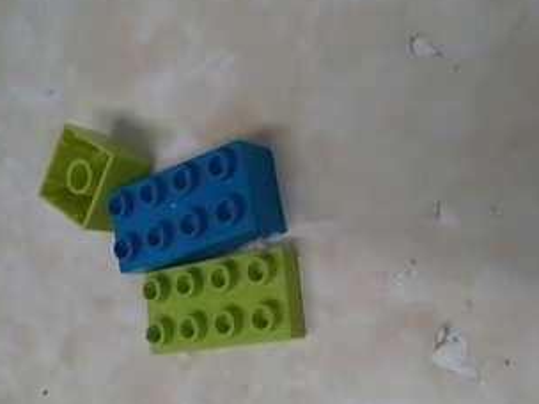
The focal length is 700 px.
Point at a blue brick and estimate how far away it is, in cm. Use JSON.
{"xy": [190, 213], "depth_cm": 23.7}
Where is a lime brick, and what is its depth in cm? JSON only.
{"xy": [238, 298], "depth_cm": 24.2}
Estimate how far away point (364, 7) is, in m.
0.23
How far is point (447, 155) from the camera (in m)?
0.22
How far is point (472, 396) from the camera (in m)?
0.21
